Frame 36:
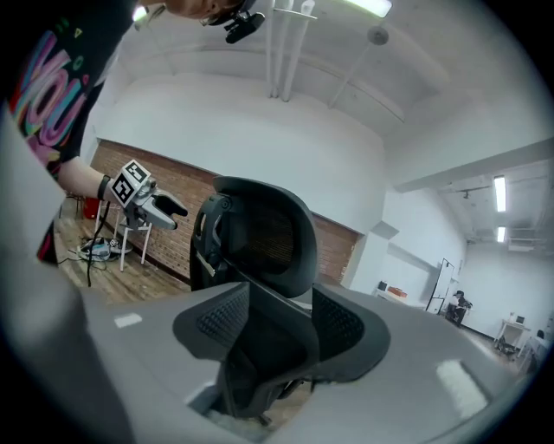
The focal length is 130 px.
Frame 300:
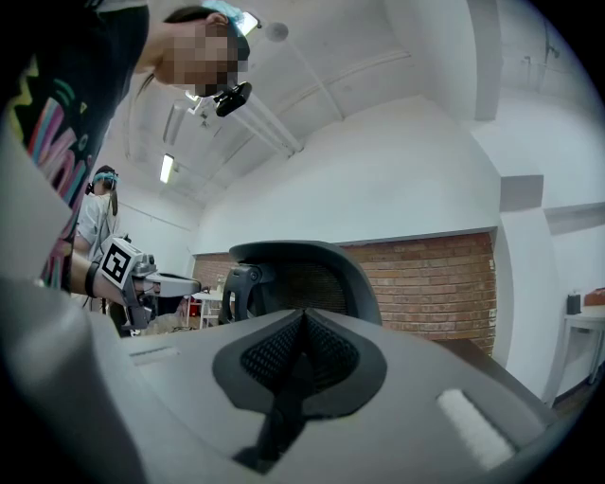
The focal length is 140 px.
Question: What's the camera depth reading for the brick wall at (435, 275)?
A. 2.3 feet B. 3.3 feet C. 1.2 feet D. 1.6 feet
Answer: A. 2.3 feet

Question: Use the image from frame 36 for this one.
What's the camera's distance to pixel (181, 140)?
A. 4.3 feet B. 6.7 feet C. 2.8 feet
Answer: A. 4.3 feet

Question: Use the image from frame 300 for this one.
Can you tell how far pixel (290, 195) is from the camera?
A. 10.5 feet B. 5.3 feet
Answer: B. 5.3 feet

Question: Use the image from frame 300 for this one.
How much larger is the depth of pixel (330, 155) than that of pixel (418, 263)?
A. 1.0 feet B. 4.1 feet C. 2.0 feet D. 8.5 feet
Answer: C. 2.0 feet

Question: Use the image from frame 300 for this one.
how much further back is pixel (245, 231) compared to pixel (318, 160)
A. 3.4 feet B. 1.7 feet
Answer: B. 1.7 feet

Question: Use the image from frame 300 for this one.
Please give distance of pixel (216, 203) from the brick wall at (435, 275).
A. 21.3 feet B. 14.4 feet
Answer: B. 14.4 feet

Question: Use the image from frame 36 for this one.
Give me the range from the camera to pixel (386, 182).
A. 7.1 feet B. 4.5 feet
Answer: B. 4.5 feet

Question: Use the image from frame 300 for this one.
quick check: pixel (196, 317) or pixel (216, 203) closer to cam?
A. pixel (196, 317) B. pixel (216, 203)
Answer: A. pixel (196, 317)

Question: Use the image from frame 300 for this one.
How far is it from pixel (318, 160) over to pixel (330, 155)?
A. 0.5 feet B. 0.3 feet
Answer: A. 0.5 feet

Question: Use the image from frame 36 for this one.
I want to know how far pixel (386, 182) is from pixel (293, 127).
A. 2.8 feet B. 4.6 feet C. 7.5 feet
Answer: B. 4.6 feet

